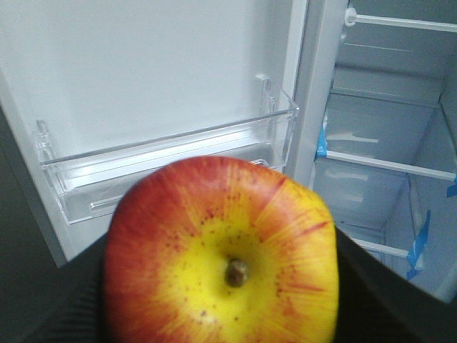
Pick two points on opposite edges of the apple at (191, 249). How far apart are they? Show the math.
Real size ≈ 5.8 cm
Endpoints: (106, 249), (335, 249)
Size in pixels = 335 - 106 = 229 px
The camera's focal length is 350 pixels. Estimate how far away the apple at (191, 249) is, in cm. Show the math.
Distance = focal length * real size / size in pixels = 350 * 5.8 / 229 = 8.9 cm
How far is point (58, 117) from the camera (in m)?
0.376
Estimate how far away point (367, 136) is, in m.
1.074
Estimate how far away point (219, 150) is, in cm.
46.7
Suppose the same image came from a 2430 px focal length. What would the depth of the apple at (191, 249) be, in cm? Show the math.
Distance = focal length * real size / size in pixels = 2430 * 5.8 / 229 = 61.5 cm
